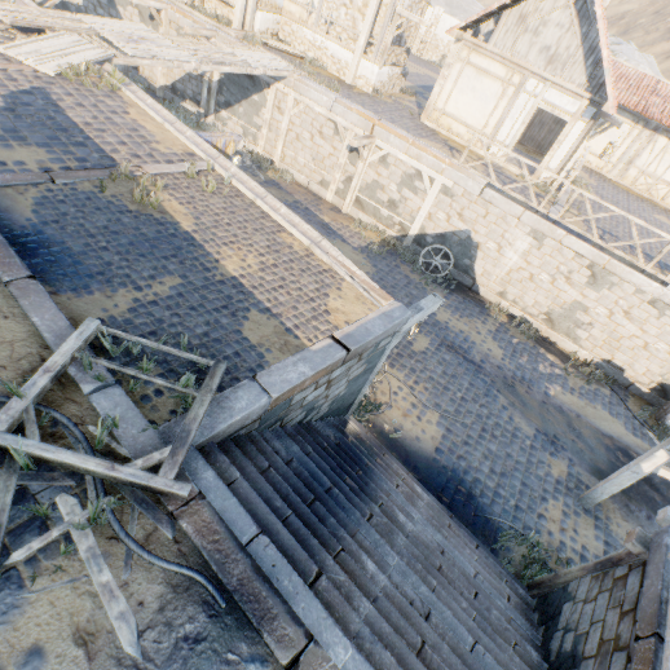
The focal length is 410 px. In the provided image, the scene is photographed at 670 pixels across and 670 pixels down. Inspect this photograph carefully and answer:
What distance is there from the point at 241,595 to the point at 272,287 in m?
3.94

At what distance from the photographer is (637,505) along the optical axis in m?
10.0

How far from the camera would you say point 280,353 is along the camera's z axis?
520cm

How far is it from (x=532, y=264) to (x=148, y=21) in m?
18.0

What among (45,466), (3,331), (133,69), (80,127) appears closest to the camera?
(45,466)

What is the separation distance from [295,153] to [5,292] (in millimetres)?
13624

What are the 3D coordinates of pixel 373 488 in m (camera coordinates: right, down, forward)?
(0.59, 2.35, 6.35)

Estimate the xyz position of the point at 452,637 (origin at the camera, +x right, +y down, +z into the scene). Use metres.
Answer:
(1.23, 3.18, 4.37)

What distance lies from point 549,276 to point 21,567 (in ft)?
47.3

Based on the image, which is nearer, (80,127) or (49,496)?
(49,496)

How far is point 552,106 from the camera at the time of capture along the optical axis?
46.6 feet

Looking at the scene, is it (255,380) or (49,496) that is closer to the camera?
(49,496)

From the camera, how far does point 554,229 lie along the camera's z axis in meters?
12.6

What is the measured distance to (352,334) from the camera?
5.89m

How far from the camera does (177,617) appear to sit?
301 cm

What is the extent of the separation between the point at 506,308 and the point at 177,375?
12.6 metres

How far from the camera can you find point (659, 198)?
2098 centimetres

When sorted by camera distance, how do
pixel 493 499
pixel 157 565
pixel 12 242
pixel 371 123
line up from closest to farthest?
pixel 157 565 < pixel 12 242 < pixel 493 499 < pixel 371 123

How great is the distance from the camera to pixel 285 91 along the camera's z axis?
1509 centimetres

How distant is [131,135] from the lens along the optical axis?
7.87 m

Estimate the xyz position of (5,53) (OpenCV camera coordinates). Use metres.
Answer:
(-6.75, -5.77, 8.51)

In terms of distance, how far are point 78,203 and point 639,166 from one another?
2517cm

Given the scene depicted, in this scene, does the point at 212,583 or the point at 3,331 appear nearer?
the point at 212,583
